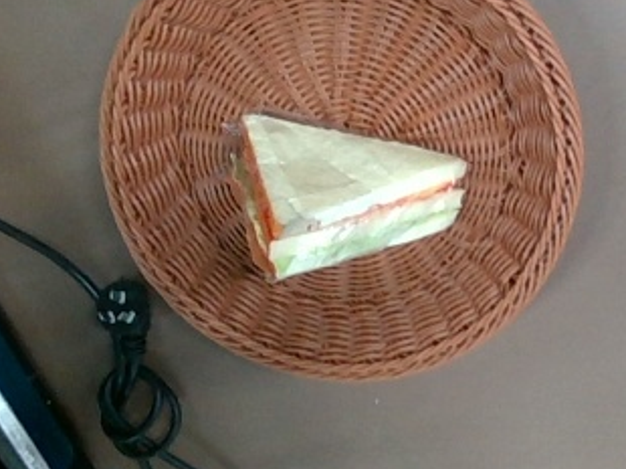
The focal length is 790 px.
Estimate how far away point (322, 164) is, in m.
0.47
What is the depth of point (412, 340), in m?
0.53
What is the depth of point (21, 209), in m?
0.55
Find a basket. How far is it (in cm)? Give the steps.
Pixel: (350, 19)
Endpoints: (101, 144), (582, 144)
Apparent size = 582 − 101 = 481 px
Physical size ≈ 29.4 cm
Depth = focal length × physical size / apparent size = 790 × 29.4 / 481 = 48.3 cm
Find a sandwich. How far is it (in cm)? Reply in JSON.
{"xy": [332, 197], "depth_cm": 44.6}
